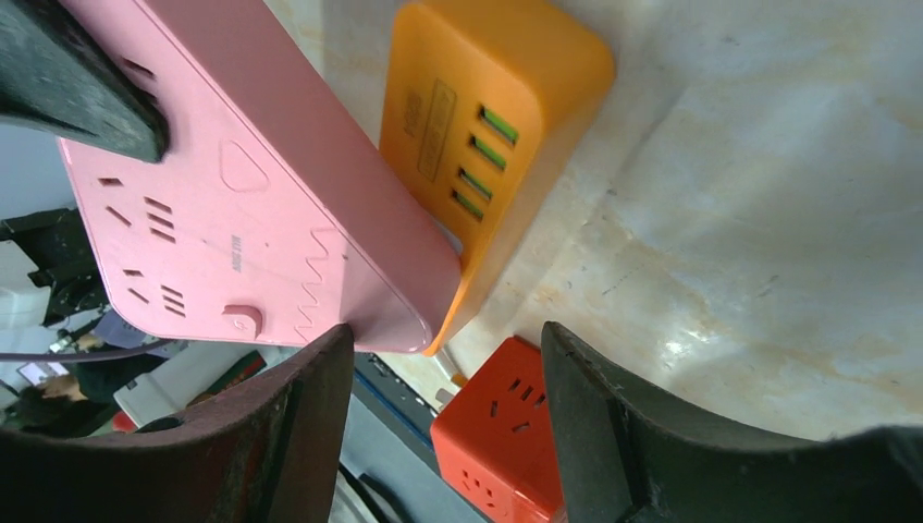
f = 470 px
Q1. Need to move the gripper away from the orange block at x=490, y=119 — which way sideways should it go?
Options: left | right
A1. left

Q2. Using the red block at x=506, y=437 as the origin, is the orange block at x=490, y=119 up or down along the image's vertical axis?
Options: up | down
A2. up

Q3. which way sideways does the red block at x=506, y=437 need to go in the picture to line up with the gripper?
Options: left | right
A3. left

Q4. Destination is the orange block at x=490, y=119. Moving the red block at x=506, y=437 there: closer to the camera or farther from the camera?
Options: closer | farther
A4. closer

